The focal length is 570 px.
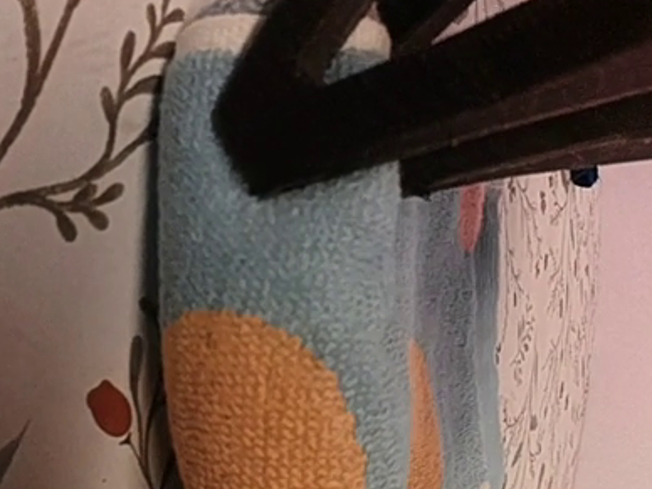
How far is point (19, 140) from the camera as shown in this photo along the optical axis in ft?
0.238

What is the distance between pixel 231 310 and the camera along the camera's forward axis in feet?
0.254

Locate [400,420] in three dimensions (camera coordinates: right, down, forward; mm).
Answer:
(11, 26, 83)

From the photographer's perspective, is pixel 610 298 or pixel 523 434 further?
pixel 610 298

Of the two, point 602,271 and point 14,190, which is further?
point 602,271

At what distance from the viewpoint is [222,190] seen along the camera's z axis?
0.267 ft

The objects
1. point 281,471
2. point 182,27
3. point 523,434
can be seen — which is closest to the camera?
point 281,471

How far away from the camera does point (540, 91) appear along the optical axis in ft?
0.198

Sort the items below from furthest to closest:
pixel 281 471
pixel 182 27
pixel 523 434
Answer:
pixel 523 434 → pixel 182 27 → pixel 281 471

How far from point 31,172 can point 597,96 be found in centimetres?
7.7

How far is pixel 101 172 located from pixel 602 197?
681 millimetres

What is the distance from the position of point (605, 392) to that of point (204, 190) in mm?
616

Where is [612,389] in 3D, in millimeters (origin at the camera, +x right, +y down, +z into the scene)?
(321, 157, 571)

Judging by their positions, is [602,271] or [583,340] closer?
[583,340]

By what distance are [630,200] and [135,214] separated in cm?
67.5

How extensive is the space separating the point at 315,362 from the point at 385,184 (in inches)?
1.15

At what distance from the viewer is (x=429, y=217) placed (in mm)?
144

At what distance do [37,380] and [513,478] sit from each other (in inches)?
11.94

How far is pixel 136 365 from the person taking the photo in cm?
9.0

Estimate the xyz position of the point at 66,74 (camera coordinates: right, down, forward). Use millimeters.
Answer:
(-39, -26, 79)

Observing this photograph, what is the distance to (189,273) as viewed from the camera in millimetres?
81

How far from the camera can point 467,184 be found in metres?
0.093

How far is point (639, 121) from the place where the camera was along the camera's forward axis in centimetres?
7.8
